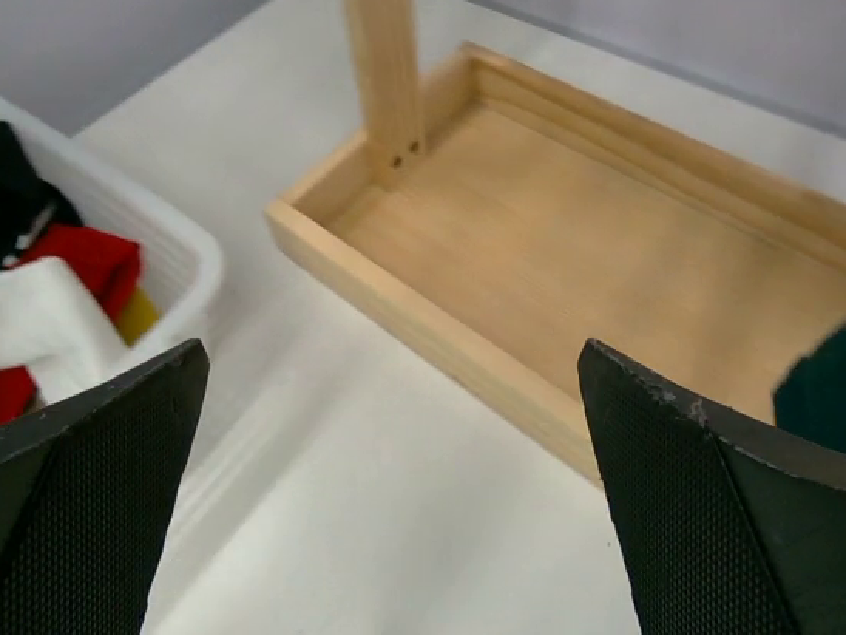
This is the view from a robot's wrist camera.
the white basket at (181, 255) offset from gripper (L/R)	Left: 13 cm.
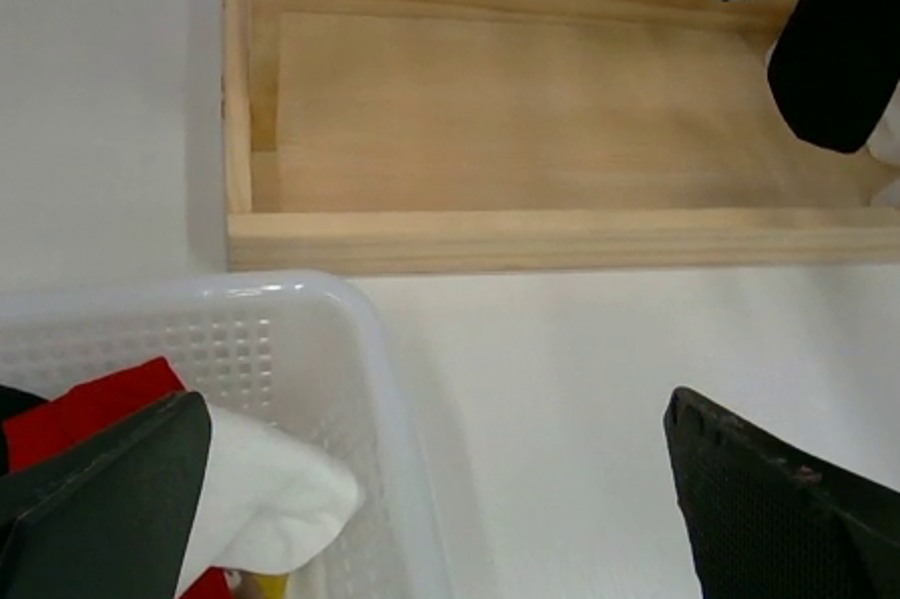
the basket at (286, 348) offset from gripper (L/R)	Left: 7 cm.
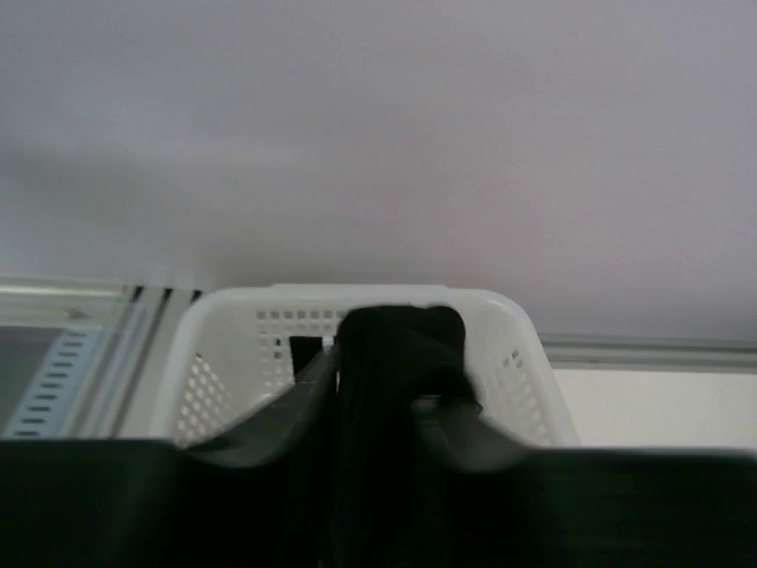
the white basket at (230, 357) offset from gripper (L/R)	Left: 11 cm.
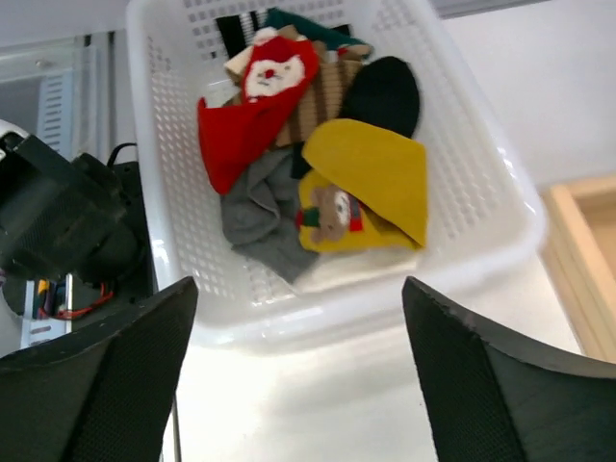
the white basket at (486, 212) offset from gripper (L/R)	Right: 14 cm.
